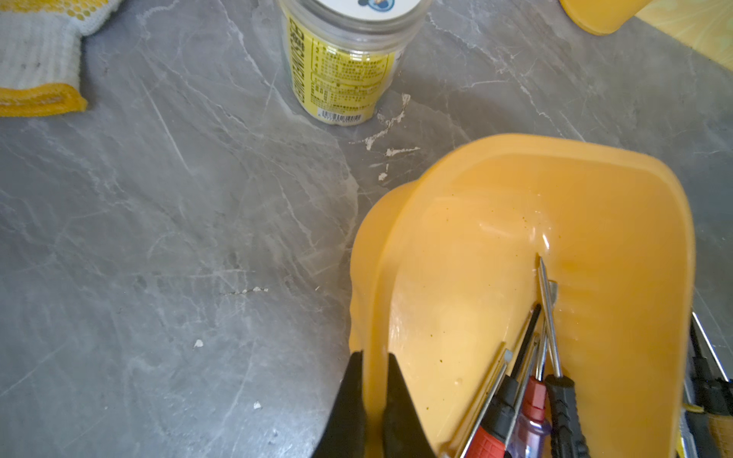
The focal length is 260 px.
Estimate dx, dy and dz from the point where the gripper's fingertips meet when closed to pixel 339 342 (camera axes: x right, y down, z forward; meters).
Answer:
(-0.019, 0.023, 0.072)

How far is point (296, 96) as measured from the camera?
0.607 ft

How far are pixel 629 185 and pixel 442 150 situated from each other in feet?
0.373

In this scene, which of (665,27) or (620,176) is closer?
(620,176)

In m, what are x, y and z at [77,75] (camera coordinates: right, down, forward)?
(-0.168, -0.079, 0.147)

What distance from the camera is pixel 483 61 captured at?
235mm

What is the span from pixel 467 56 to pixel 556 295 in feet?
0.659

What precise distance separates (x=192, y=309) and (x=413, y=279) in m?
0.132

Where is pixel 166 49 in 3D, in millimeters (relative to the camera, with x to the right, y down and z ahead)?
(-133, -106, 168)

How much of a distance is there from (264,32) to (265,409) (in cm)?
23.7

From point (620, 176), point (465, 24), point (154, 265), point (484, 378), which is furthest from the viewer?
point (465, 24)

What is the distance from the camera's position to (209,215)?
0.160 m

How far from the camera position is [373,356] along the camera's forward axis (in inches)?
2.74

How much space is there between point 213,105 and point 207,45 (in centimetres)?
4.1

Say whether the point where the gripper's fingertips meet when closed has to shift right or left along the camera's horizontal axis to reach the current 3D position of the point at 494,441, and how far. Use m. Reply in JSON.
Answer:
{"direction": "right", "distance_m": 0.077}

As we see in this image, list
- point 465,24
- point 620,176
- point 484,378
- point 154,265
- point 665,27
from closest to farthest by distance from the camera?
point 620,176
point 154,265
point 484,378
point 465,24
point 665,27

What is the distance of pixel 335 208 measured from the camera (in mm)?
180

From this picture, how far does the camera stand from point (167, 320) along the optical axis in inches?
5.78

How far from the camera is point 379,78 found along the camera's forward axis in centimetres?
15.2

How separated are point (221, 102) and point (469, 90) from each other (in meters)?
0.198

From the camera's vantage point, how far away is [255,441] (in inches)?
5.86

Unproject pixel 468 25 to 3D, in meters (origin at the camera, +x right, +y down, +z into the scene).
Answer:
(0.093, -0.171, 0.237)

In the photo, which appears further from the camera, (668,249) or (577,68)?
(577,68)

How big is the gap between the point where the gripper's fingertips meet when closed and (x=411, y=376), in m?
0.074

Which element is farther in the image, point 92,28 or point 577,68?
point 577,68

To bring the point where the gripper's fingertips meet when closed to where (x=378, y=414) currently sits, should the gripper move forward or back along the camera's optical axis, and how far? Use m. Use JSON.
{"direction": "back", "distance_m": 0.027}

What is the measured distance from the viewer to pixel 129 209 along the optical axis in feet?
0.492
